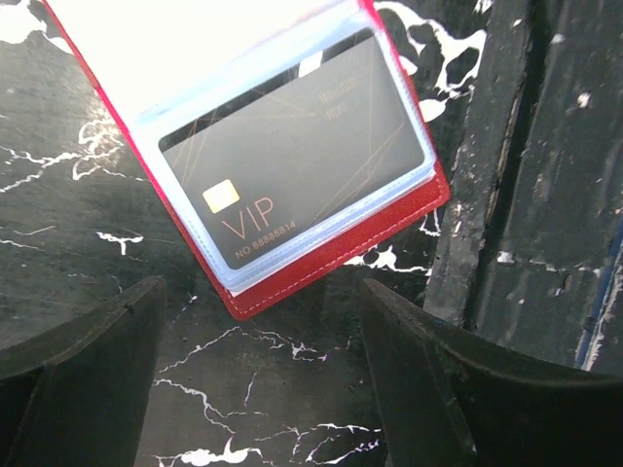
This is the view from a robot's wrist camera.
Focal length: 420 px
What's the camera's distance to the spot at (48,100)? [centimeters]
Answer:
13.6 centimeters
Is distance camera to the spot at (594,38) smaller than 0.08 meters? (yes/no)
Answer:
no
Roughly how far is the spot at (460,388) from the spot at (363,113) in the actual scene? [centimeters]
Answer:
10.8 centimeters
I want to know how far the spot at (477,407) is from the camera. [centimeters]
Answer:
6.9 centimeters
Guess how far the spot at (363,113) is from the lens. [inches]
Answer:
6.2 inches
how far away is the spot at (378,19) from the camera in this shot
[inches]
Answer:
6.1 inches
